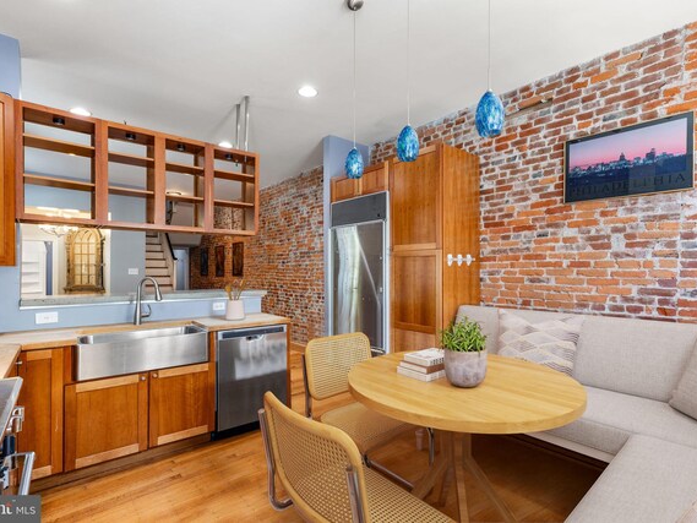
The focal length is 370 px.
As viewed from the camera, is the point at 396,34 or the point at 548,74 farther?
the point at 548,74

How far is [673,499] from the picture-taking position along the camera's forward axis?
4.15 ft

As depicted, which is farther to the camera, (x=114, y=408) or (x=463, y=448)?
(x=114, y=408)

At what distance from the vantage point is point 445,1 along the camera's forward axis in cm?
215

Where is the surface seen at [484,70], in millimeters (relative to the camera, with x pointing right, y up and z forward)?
(1055, 1482, 2889)

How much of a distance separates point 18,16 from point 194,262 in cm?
950

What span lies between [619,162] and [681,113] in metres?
0.41

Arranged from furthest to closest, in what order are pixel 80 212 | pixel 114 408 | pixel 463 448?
pixel 80 212, pixel 114 408, pixel 463 448

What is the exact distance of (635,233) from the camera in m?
2.52

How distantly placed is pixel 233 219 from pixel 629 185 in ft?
23.3

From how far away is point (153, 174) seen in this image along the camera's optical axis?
2.98 m

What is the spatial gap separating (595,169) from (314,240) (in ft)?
11.7

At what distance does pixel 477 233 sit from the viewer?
3420 mm

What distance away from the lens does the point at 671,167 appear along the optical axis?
93.3 inches

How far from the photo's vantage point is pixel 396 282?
11.7 ft

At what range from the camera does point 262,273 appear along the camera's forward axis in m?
6.77

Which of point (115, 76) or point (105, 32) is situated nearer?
point (105, 32)

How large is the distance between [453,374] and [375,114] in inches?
116

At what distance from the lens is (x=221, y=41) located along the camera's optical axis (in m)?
2.52

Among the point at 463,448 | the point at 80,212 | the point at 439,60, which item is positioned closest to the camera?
the point at 463,448

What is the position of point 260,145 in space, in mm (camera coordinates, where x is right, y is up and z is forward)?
(-1104, 1455, 4655)

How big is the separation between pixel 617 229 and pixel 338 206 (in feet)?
8.52

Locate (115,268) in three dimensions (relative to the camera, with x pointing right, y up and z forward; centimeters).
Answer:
(-423, -14, 676)
